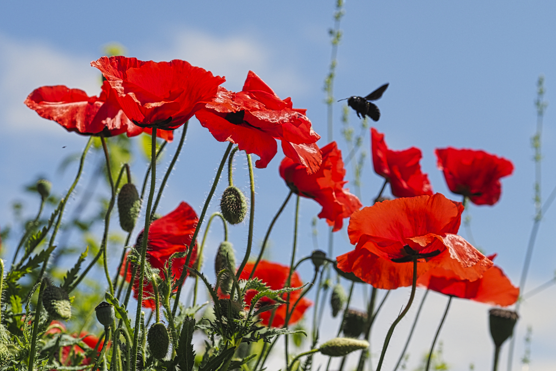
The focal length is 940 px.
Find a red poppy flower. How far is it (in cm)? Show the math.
Position in the image: (410, 242)
Edges: (336, 258), (491, 261)
Size in the image = √((491 − 336)² + (261 − 258)²) = 155 px
Physical size ≈ 7.0 cm
Distance from the camera = focal length × physical size ÷ size in the image = 940 × 7.0 ÷ 155 = 42.5 cm
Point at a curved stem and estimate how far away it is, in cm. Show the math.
Position in the image: (196, 229)
Edges: (172, 315), (230, 142)
Size in the image = √((230 − 172)² + (315 − 142)²) = 182 px
Physical size ≈ 7.7 cm
Distance from the camera = focal length × physical size ÷ size in the image = 940 × 7.7 ÷ 182 = 39.8 cm
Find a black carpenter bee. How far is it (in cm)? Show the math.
Position in the image: (367, 105)
Edges: (353, 108), (387, 87)
Size in the image = √((387 − 353)² + (108 − 87)²) = 40 px
Physical size ≈ 2.3 cm
Distance from the camera = focal length × physical size ÷ size in the image = 940 × 2.3 ÷ 40 = 54.0 cm
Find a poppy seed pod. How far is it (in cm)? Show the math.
Position in the image: (342, 346)
Edges: (319, 349), (368, 343)
Size in the image = √((368 − 319)² + (349 − 343)²) = 49 px
Physical size ≈ 2.2 cm
Distance from the camera = focal length × physical size ÷ size in the image = 940 × 2.2 ÷ 49 = 42.2 cm
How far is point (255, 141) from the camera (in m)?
0.40
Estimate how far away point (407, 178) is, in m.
0.57
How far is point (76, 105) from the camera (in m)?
0.47
